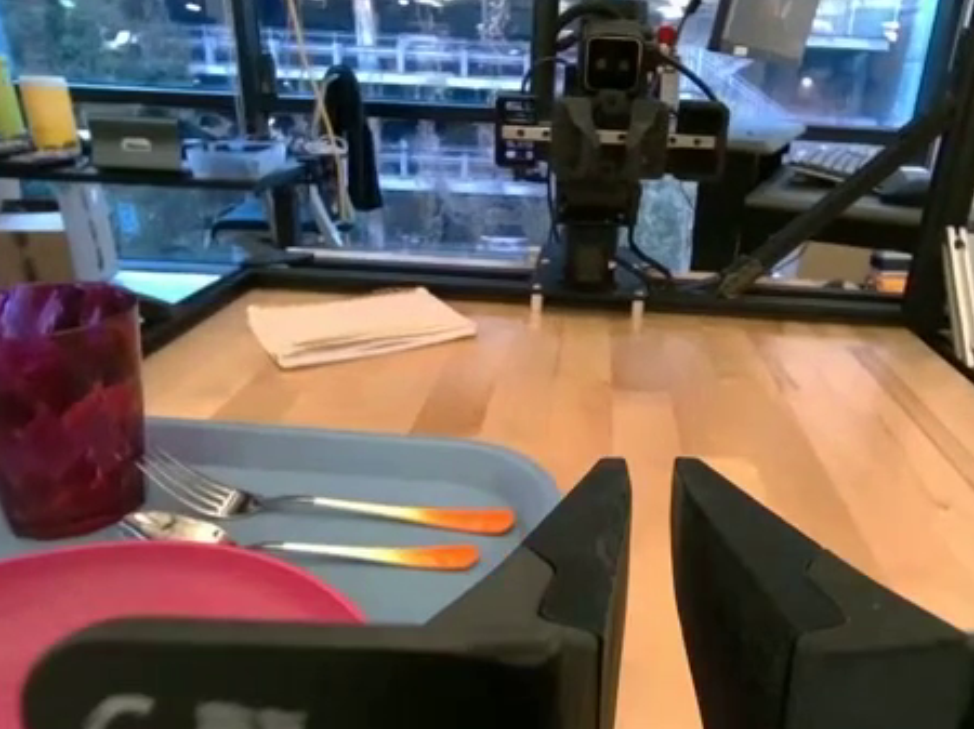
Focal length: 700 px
Input: TCP to the fork, side/vertical/depth components in cm? Answer in JSON. Count right and up and forward as positive.
Output: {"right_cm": -16.1, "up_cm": -15.4, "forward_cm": 25.0}
Input: Forward distance along the tool axis, fingertips to the cup in cm? Answer in JSON.
Output: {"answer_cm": 20.5}
Input: Horizontal alignment with the cup requires moving which way, left or right? Answer in JSON.
Output: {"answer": "left"}
